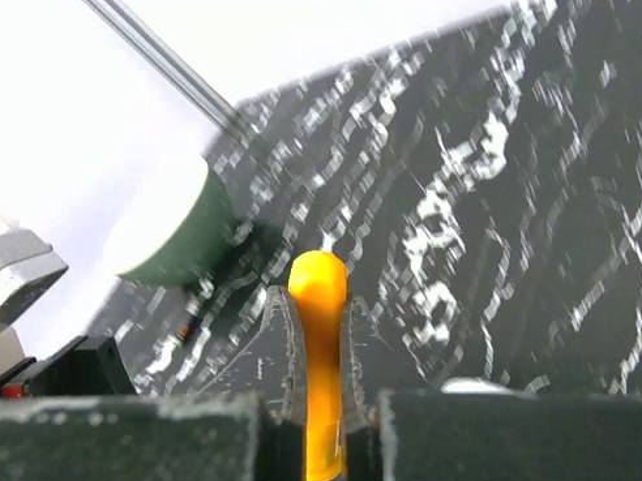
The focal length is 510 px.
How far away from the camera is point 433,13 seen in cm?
53.2

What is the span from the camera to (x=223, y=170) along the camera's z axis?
2.330ft

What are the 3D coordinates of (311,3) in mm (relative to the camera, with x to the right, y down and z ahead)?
(-11, -277, 595)

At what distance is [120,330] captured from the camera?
2.018ft

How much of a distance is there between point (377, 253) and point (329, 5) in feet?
1.120

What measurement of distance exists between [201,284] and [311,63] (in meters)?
0.336

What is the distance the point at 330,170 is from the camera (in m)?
0.517

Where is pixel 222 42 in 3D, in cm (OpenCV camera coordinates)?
(-13.9, -28.0, 72.5)

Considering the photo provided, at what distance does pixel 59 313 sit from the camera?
701 mm

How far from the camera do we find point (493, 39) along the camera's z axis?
465mm

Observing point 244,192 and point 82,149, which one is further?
point 82,149

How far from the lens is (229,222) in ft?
1.819

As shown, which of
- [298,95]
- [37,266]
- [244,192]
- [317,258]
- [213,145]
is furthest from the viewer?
[213,145]

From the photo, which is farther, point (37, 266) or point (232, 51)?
point (232, 51)

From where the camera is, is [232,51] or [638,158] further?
[232,51]

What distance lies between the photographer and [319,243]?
1.483 ft

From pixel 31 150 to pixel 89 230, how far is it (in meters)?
0.127

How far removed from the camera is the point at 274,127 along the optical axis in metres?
0.684

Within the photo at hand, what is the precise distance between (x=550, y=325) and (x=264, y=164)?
43.8cm

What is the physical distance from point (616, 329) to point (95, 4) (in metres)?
0.766

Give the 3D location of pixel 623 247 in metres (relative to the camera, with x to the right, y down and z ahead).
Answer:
(0.160, 0.003, 0.264)

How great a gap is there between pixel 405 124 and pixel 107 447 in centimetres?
46.8

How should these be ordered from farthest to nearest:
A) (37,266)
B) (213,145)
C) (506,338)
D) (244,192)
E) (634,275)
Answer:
(213,145) → (244,192) → (506,338) → (634,275) → (37,266)
